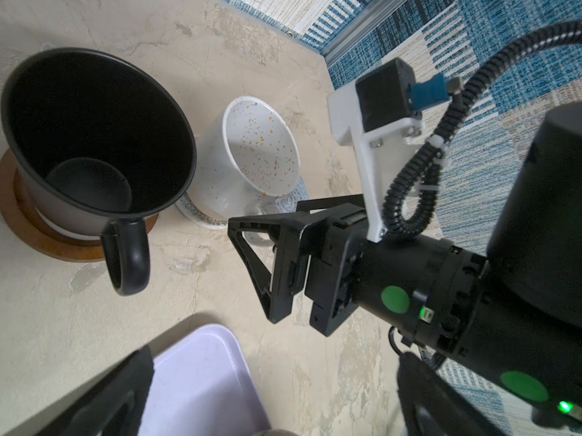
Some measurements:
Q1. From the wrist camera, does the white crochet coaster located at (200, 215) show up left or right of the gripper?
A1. left

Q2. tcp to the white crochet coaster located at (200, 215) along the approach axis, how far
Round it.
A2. 7 inches

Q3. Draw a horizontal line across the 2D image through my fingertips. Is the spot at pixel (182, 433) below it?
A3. yes

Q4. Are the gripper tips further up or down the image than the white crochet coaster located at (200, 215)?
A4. down

